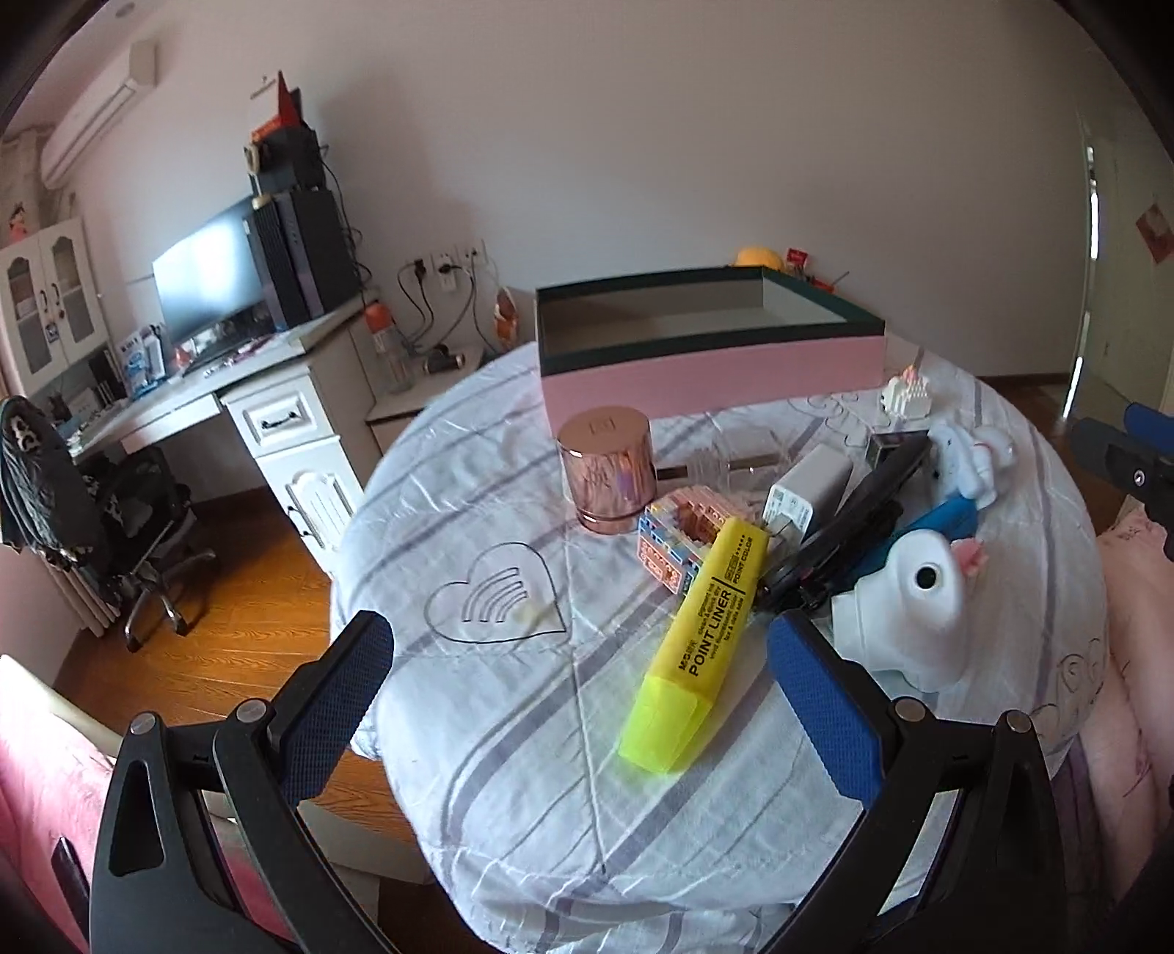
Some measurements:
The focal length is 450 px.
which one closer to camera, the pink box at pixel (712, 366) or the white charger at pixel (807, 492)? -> white charger
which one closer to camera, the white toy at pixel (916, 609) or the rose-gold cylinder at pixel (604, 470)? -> white toy
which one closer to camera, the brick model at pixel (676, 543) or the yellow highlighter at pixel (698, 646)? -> yellow highlighter
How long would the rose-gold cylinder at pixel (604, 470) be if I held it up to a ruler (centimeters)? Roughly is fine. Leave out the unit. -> 7
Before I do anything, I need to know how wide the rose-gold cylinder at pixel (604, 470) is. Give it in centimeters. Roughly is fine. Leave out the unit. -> 4
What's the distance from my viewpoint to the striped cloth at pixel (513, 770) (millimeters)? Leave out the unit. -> 138
